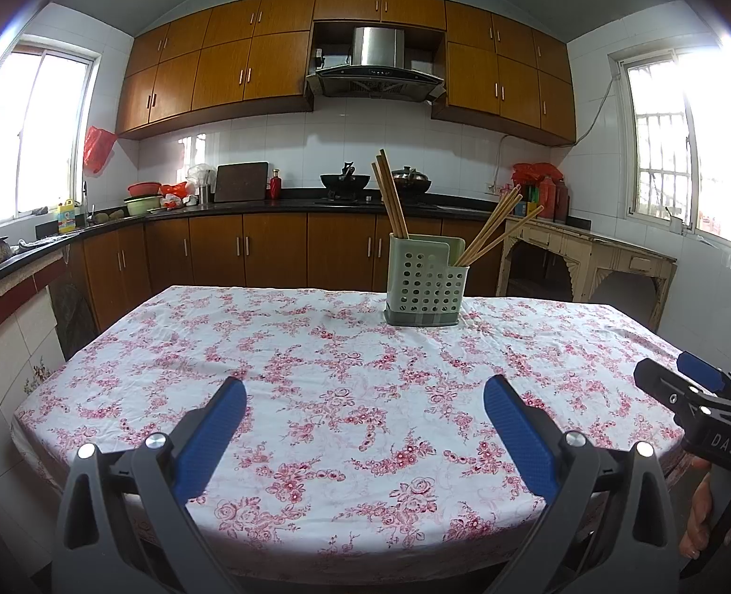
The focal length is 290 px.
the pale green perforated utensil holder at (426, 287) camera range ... 45 cm
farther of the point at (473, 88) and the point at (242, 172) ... the point at (242, 172)
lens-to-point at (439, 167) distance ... 198 cm
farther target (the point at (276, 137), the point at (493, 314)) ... the point at (276, 137)
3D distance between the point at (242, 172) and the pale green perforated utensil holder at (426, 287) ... 196 cm
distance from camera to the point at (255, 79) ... 138 cm
